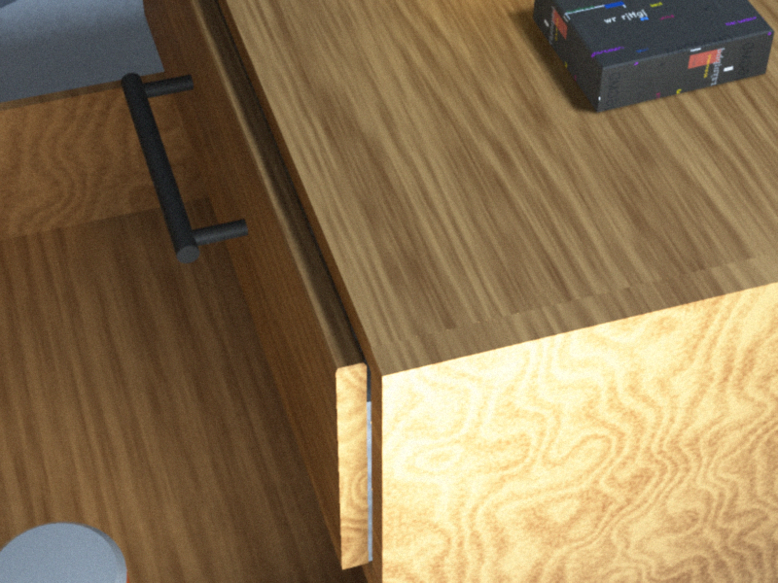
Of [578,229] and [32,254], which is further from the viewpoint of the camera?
[32,254]

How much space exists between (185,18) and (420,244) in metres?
0.238

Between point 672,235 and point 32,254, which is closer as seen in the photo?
point 672,235

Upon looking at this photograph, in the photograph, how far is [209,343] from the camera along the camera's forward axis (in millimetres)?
996

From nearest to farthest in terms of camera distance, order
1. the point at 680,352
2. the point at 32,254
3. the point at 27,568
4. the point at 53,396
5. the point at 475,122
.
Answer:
1. the point at 680,352
2. the point at 475,122
3. the point at 27,568
4. the point at 53,396
5. the point at 32,254

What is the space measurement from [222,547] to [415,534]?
10.04 inches

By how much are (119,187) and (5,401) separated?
17.3cm

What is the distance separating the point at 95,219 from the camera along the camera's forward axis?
1.071m

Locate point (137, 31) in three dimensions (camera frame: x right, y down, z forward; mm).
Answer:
(-195, -202, 1247)

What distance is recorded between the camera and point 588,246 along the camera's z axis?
63.1cm

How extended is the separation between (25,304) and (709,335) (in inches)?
20.79

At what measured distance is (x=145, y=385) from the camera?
0.972m

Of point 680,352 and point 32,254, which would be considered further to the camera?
point 32,254

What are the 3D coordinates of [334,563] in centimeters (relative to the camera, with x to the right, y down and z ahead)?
(-3.0, 14.9, 88.3)

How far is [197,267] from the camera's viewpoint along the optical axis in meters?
1.042

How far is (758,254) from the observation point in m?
0.628

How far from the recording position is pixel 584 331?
60.1cm

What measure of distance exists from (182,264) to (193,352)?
0.077 meters

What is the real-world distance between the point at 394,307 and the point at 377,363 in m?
0.029

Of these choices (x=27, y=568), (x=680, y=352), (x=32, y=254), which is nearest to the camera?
(x=680, y=352)

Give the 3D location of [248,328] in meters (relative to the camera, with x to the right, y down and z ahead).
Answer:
(-0.088, 0.023, 1.004)

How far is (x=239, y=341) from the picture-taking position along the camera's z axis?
0.997 m

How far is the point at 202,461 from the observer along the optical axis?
36.69 inches
